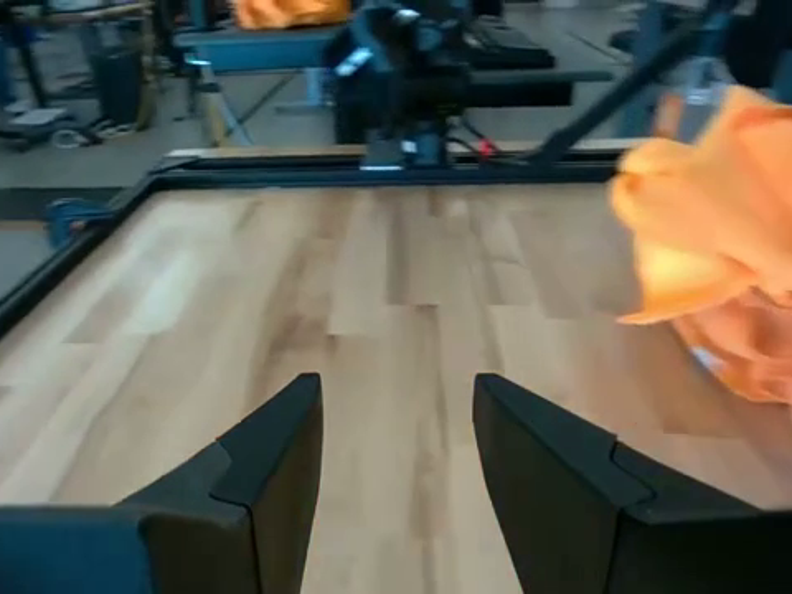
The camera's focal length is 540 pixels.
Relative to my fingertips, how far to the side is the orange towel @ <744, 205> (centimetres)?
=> right 21.3
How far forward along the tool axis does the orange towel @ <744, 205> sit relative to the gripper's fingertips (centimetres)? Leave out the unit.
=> 20.6
